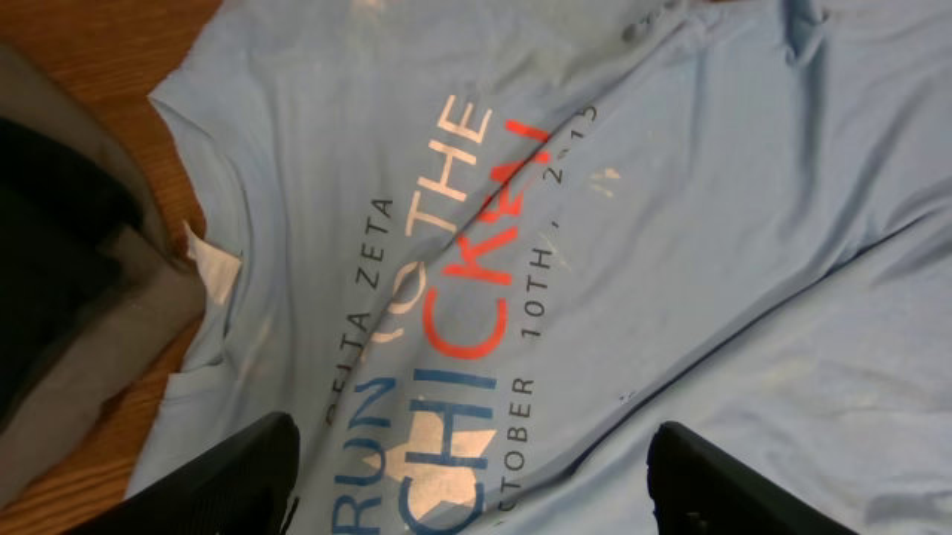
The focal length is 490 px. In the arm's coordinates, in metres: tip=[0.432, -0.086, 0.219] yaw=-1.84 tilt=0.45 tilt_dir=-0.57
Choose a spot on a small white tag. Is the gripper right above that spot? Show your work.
Small white tag: at (219, 266)
Where the gripper would land: (427, 311)
Gap right in the picture: about -0.126 m
Gap up in the picture: about 0.028 m
Picture right, in the arm's axes = (cos(yaw), sin(yaw)) = (cos(-1.84), sin(-1.84)) = (-0.266, -0.964)
Picture up, in the arm's axes = (-sin(yaw), cos(yaw)) = (0.964, -0.266)
Move = gap right * picture right + gap up * picture up = -0.126 * (-0.266, -0.964) + 0.028 * (0.964, -0.266) = (0.061, 0.114) m
Goal = tip + move = (0.432, -0.086) + (0.061, 0.114) = (0.493, 0.028) m
Length of the move = sqrt(0.061^2 + 0.114^2) = 0.129 m
Lined up (within 0.02 m)? 0.129 >= 0.02, so no
